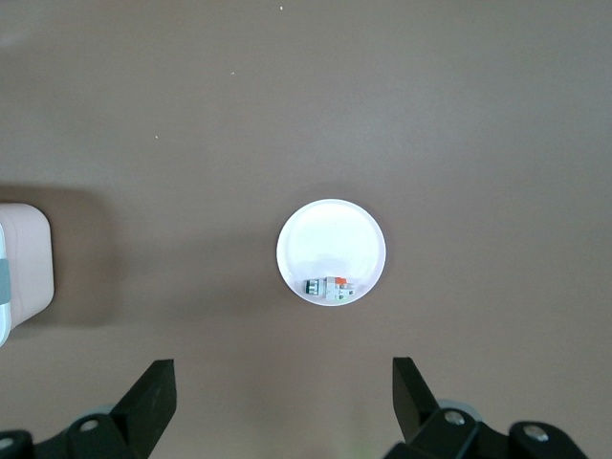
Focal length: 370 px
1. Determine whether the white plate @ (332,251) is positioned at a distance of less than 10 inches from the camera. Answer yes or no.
No
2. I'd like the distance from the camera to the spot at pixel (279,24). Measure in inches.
Around 23.5 inches
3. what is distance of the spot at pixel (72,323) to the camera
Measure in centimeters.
Around 67.7 centimeters
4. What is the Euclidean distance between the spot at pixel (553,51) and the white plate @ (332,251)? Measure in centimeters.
Around 48.2 centimeters
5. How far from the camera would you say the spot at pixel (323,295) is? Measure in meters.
Around 0.632 meters
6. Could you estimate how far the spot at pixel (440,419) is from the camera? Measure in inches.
Around 4.1 inches
